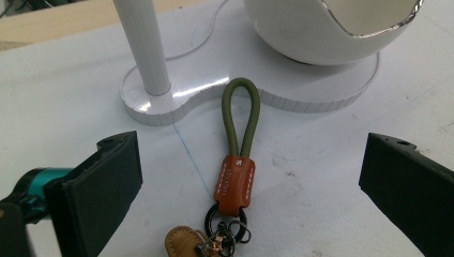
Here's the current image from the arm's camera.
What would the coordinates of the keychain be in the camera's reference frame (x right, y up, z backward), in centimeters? -2.2, -6.6, -13.1
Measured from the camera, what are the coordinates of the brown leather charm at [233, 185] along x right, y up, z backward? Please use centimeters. 0.5, -3.8, -15.1
